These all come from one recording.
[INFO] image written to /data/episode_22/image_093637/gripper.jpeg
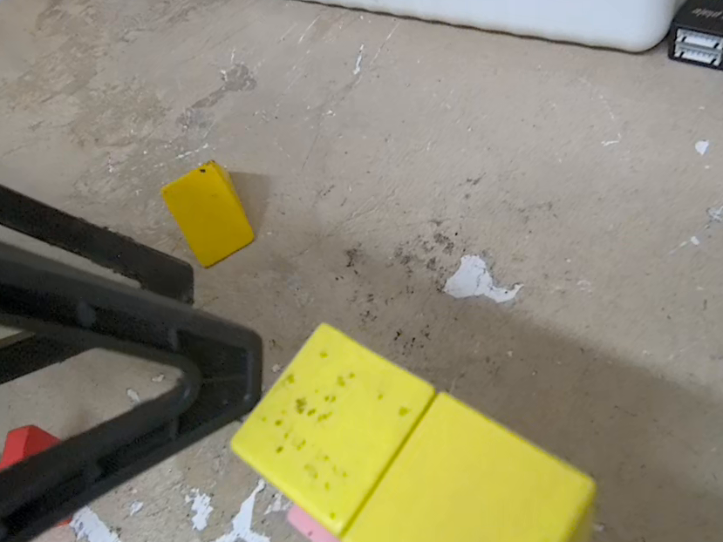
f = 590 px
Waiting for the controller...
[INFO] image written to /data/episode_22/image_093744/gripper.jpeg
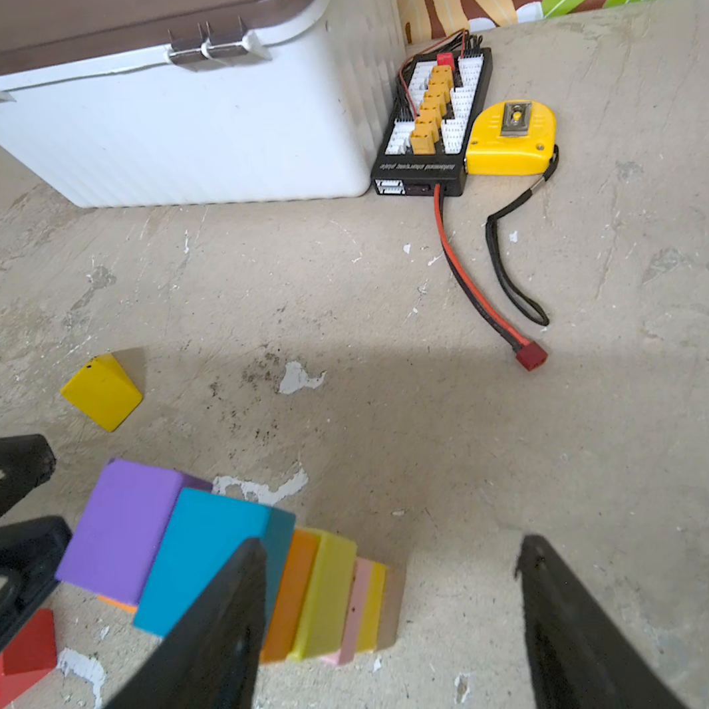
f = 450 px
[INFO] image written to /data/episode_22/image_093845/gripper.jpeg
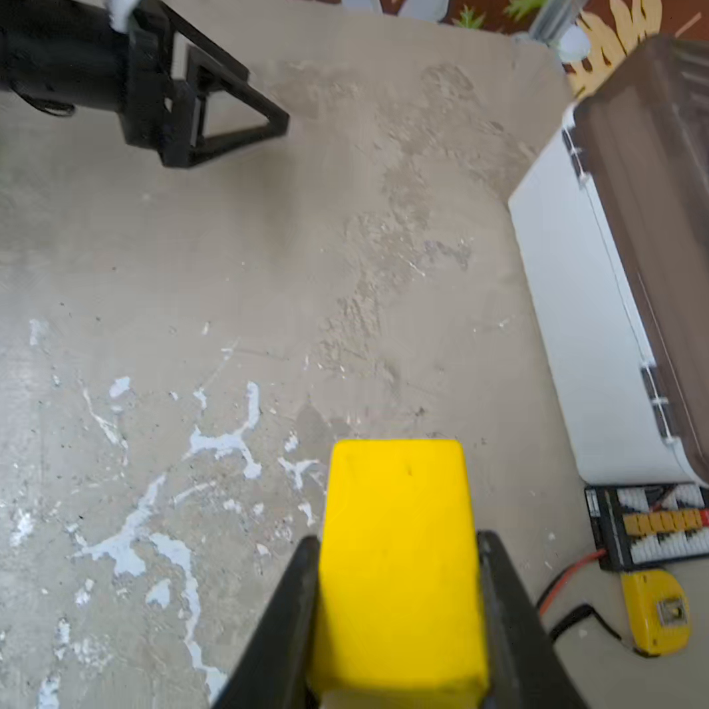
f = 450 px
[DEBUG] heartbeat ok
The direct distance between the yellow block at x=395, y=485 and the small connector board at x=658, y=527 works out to 43.5 centimetres.
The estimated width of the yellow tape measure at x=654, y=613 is 5.4 centimetres.
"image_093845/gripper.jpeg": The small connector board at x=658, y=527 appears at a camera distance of 41.5 centimetres.
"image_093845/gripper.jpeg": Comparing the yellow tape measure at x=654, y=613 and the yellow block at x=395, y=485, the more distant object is the yellow tape measure.
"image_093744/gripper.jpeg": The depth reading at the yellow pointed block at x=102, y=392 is 30.2 centimetres.
